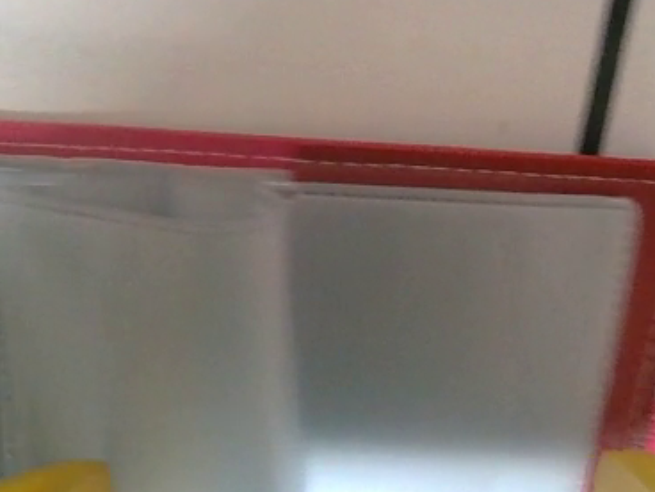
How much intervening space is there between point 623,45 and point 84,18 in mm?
72

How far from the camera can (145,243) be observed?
0.304 feet

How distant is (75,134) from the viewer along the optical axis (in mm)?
93

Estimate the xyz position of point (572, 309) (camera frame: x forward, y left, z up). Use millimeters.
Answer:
(103, -36, -9)

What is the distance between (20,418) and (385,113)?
0.222 feet

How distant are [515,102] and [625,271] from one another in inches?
1.18

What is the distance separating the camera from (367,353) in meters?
0.10

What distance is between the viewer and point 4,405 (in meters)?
0.10

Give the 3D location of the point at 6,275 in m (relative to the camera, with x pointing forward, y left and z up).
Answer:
(0.095, 0.043, -0.004)

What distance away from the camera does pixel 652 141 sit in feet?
0.33

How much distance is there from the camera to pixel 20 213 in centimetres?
9.2

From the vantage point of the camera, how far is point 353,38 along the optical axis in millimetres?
93

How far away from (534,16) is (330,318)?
5.0 cm

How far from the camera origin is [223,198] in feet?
0.31

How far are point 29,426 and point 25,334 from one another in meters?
0.01

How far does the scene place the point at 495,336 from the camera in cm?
10.3

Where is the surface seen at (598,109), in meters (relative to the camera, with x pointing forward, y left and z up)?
(0.099, -0.039, 0.019)

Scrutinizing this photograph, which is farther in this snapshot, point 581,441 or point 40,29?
point 581,441
